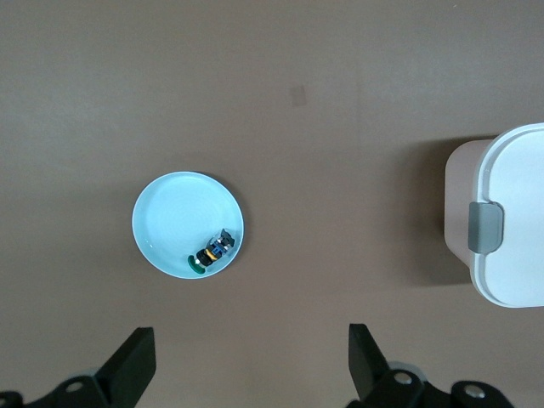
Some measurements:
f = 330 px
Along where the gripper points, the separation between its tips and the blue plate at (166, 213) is 393 millimeters.
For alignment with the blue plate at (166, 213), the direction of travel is left.
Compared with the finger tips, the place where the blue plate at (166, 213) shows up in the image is higher.
